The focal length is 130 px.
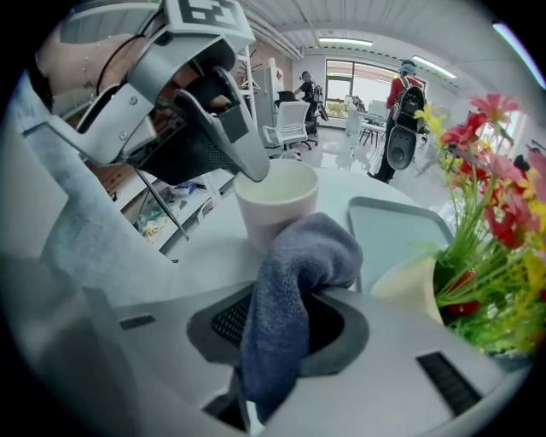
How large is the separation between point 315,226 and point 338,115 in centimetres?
490.6

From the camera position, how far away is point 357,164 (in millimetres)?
1767

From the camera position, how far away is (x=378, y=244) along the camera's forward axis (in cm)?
15.6

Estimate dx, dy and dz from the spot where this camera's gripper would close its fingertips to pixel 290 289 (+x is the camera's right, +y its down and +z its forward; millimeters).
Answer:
(15, -10, -37)

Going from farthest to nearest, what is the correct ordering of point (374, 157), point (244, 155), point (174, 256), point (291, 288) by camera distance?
1. point (374, 157)
2. point (174, 256)
3. point (244, 155)
4. point (291, 288)

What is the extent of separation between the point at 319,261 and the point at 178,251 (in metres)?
1.238

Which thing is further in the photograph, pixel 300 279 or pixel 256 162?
pixel 256 162

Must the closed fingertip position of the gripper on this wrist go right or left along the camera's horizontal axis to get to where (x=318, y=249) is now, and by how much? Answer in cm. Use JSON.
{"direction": "right", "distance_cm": 3.6}

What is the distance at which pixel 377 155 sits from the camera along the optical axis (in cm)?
201.3

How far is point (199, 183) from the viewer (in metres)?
1.245

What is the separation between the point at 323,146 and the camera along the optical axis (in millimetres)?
2300

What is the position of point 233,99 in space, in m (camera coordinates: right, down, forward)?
(-0.032, -0.086, 0.072)

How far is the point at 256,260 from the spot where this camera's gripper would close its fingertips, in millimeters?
55

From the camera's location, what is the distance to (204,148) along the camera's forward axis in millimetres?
97

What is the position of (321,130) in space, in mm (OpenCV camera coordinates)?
(1271, -2501, 3208)

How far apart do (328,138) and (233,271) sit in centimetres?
339.9

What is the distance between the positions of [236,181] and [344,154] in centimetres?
253.8

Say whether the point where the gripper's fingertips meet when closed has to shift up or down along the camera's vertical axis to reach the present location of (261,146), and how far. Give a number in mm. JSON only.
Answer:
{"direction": "up", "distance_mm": 118}

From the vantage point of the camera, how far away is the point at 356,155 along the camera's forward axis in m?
1.999

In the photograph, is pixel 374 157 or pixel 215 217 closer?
pixel 215 217

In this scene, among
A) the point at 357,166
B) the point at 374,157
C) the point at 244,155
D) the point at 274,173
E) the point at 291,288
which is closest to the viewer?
the point at 291,288

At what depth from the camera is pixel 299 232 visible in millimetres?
96

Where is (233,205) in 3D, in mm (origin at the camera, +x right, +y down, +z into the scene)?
(-82, -22, 235)

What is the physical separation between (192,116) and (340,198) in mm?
247

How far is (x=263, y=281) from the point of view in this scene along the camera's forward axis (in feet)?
0.249

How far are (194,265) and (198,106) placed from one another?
0.588 ft

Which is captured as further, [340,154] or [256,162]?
[340,154]
